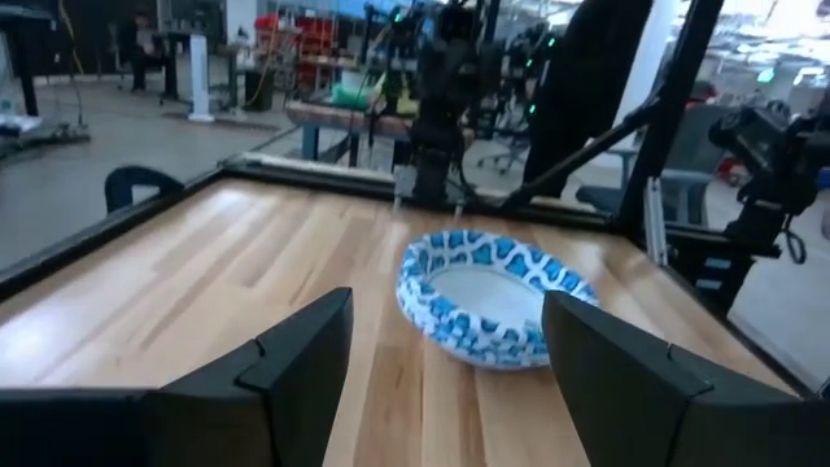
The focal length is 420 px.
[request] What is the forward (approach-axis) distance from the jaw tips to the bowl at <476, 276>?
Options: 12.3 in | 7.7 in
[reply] 12.3 in
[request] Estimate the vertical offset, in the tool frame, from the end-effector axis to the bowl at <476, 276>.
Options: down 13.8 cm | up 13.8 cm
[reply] down 13.8 cm
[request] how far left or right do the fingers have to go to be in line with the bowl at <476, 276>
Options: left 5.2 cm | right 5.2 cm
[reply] right 5.2 cm
